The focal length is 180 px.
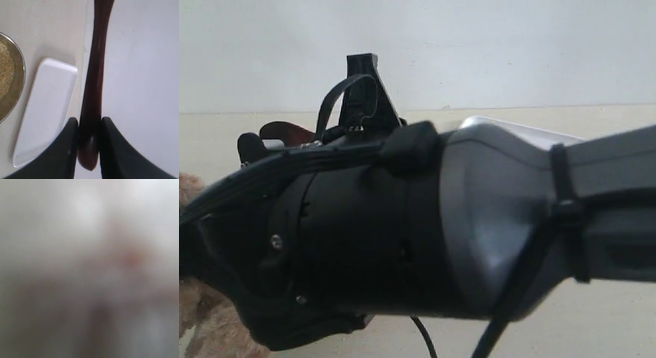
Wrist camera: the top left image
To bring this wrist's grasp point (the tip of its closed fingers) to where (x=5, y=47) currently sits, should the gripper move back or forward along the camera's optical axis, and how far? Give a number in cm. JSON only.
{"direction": "forward", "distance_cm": 13.2}

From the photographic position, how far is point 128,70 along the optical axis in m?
0.537

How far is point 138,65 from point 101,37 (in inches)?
16.88

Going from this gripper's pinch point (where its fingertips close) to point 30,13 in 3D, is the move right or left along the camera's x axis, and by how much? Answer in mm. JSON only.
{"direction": "left", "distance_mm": 109}

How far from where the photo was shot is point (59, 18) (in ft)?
1.389

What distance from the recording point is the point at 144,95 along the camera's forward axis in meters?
0.543

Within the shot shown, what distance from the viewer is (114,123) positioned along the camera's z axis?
63.4 centimetres

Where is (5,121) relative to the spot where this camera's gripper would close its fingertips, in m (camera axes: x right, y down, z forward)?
(-0.166, 0.036, 0.247)

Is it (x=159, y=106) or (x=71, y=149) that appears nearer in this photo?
(x=71, y=149)

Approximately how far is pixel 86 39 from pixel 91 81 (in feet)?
1.575

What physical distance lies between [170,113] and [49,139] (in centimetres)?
35.7

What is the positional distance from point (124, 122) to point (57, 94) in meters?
0.244

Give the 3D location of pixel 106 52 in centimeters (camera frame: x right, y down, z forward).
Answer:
(5.0, -11.2, 55.1)

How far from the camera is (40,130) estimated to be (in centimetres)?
49.3

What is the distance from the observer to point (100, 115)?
114 mm

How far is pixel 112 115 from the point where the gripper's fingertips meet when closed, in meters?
0.514

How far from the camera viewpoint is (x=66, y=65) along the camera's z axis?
50.1 centimetres

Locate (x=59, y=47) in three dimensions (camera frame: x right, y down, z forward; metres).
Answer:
(-0.075, -0.105, 0.459)

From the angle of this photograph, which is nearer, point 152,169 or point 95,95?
point 152,169

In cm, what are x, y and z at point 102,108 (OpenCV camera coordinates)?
(4.6, 6.6, 63.7)

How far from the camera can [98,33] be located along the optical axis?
111mm

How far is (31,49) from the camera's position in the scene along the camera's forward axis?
36.9 centimetres

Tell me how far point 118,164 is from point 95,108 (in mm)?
45

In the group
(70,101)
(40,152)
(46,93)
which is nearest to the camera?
(46,93)

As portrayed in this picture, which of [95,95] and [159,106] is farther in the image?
[159,106]

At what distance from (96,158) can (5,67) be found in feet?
0.689

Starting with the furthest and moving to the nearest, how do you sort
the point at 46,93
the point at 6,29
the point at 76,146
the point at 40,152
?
1. the point at 40,152
2. the point at 46,93
3. the point at 6,29
4. the point at 76,146
